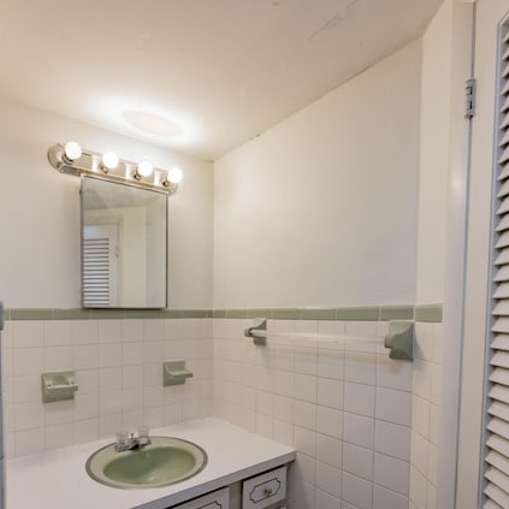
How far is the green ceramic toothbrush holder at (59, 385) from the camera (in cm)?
134.3
